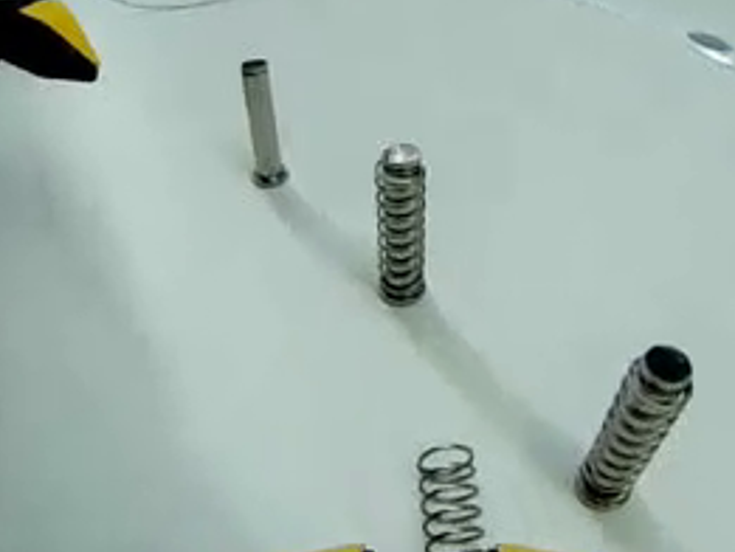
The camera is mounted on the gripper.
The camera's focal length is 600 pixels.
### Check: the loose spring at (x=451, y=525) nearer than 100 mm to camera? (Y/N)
N

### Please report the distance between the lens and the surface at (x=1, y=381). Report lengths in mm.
189 mm

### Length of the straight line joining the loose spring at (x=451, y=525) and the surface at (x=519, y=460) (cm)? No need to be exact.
3 cm

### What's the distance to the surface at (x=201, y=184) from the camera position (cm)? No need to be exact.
27 cm

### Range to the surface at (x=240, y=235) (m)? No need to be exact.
0.24 m

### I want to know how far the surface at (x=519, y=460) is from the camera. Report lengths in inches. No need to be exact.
6 in

